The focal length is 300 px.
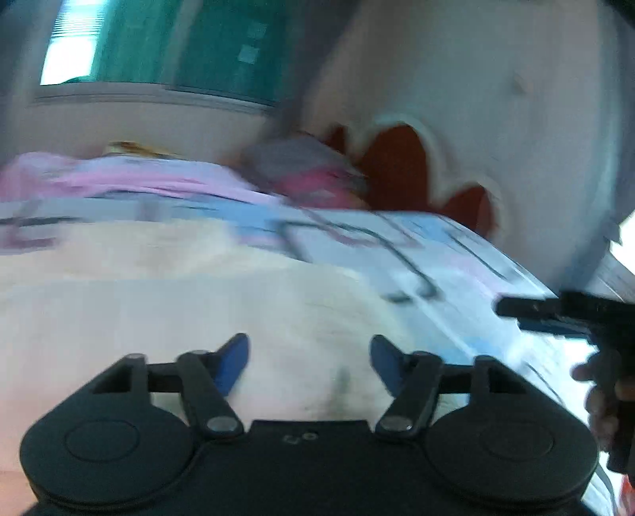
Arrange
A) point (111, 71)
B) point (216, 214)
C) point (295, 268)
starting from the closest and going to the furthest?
point (295, 268) → point (216, 214) → point (111, 71)

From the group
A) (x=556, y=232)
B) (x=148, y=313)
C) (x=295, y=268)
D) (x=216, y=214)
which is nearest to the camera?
(x=148, y=313)

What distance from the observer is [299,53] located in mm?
1450

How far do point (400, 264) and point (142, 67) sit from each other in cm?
171.3

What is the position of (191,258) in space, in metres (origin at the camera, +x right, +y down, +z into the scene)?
(-0.133, -0.011, 0.296)

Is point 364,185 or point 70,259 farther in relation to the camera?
point 364,185

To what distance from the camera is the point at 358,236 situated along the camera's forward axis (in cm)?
57.2

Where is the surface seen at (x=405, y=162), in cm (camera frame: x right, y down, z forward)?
(46.4, -55.4, 140.1)

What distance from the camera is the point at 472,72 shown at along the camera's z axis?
1.047 metres

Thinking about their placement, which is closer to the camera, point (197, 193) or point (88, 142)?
point (197, 193)

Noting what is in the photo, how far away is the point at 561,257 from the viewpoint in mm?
845

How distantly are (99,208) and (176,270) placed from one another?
0.825 feet

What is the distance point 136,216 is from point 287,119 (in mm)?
1587

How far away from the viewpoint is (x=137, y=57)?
1.095 meters

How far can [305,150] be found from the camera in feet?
4.979

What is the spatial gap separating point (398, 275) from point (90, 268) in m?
0.440

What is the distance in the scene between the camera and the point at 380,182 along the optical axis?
5.058 ft

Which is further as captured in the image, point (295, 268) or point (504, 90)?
point (504, 90)

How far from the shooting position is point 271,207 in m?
0.572

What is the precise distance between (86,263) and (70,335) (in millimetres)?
96

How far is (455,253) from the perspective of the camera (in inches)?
26.40

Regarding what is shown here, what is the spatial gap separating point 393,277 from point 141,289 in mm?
364

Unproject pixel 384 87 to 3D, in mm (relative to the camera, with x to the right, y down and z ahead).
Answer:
(421, -1119, 1528)
